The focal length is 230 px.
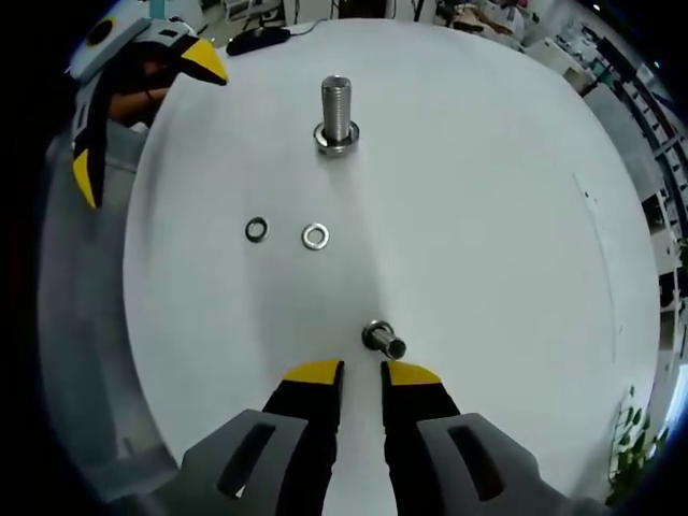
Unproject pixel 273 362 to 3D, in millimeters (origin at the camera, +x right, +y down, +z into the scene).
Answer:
(-53, 68, 137)

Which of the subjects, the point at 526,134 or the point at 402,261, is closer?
the point at 402,261

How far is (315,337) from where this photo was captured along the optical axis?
14.2 cm

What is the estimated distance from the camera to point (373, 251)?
0.509 feet

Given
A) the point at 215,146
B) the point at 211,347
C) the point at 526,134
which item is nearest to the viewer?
the point at 211,347

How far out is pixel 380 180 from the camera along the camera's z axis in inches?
6.59

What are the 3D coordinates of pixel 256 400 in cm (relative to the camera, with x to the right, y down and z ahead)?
(-6.8, 9.8, 13.1)

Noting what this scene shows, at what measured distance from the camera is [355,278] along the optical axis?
0.151m

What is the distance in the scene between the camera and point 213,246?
0.501 feet

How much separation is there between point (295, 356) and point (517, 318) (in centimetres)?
17.4

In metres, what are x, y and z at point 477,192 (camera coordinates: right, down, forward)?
(0.108, -0.060, 0.169)

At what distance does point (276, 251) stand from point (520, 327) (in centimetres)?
20.2

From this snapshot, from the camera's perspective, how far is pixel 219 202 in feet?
0.527

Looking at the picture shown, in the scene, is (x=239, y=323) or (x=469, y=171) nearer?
(x=239, y=323)

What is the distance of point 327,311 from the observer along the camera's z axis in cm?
14.6

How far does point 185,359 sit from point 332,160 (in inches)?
7.89

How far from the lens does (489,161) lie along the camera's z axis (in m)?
0.178

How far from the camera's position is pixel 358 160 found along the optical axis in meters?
0.171

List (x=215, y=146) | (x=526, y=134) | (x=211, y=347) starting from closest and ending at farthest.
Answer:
(x=211, y=347)
(x=215, y=146)
(x=526, y=134)

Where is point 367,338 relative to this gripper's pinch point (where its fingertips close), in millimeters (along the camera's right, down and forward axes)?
(6, -14, 15)

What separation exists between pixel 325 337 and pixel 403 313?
0.054 meters

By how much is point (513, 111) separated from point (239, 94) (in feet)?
1.180

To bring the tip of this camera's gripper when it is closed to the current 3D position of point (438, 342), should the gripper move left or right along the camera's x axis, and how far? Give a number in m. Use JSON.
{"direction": "right", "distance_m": 0.055}

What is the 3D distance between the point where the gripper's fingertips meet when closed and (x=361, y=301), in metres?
0.043

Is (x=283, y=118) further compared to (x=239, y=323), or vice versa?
(x=283, y=118)

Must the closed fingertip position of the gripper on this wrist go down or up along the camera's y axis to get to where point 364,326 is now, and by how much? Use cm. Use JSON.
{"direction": "up", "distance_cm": 2.0}

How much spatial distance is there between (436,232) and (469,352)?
92mm
